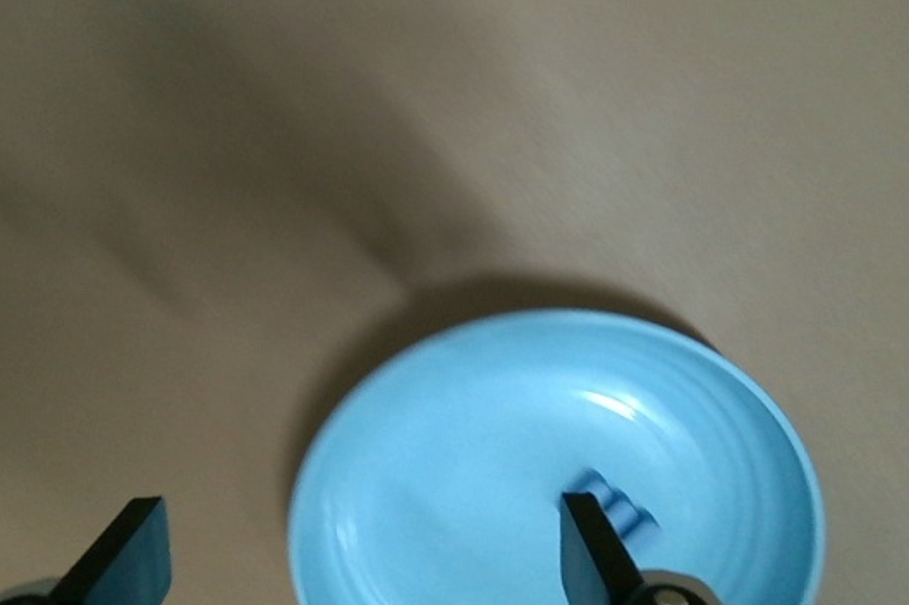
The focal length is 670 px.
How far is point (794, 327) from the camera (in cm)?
24.6
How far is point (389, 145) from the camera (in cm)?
23.5
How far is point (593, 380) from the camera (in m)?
0.246
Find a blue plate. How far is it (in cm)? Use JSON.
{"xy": [456, 497], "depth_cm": 26.2}
